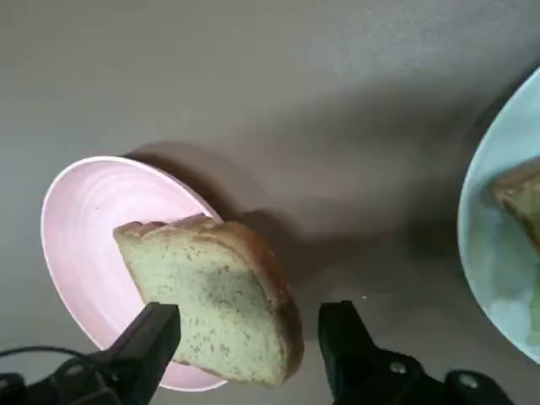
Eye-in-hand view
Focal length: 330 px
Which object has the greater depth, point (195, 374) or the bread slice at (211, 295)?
point (195, 374)

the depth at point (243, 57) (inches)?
roughly 7.4 in

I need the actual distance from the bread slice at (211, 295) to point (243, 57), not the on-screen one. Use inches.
roughly 5.6 in

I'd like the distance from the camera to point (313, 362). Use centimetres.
roughly 24.4 cm

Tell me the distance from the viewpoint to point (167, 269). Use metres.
roughly 0.214 m

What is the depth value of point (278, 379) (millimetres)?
roughly 186 mm

